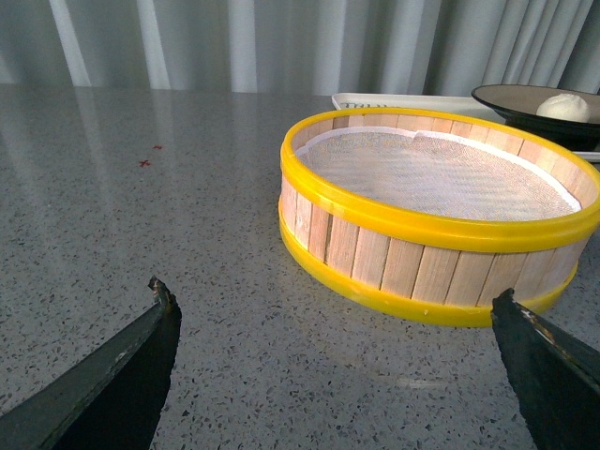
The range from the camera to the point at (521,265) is 19.3 cm.
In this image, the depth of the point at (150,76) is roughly 66.7 cm.
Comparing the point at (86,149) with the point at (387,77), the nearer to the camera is the point at (86,149).
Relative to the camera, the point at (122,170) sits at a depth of 37.6 cm.
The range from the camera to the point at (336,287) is 22.8 cm.
